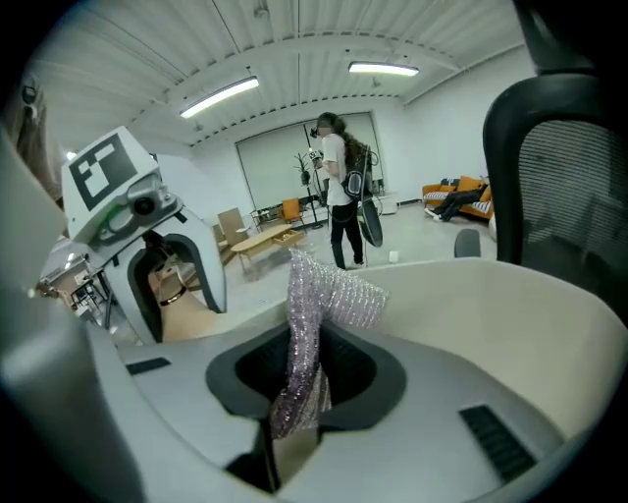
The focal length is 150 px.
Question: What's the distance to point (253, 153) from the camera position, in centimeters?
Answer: Depth: 310.1cm.

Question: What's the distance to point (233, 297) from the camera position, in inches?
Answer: Estimated at 68.4in.

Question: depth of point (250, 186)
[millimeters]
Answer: Approximately 3390mm.

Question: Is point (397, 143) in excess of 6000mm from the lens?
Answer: No.

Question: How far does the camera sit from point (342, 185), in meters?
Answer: I'd say 1.237m.

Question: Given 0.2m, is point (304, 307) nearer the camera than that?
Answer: Yes.

